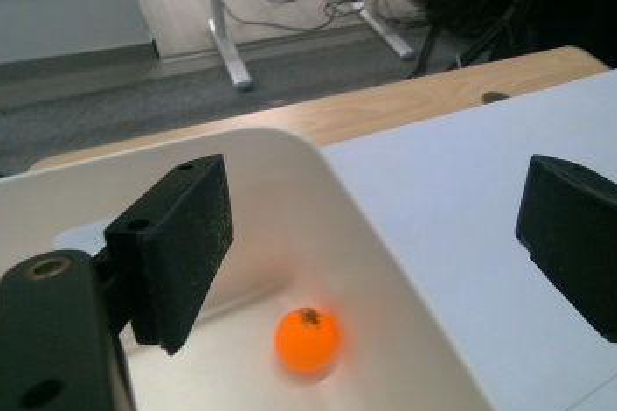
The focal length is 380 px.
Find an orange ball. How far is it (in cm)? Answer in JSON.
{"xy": [308, 341], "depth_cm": 23.9}
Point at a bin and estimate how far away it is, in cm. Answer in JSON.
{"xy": [348, 217], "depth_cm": 17.6}
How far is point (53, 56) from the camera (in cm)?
140.9
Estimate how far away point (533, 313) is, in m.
0.305
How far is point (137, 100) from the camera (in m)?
1.428
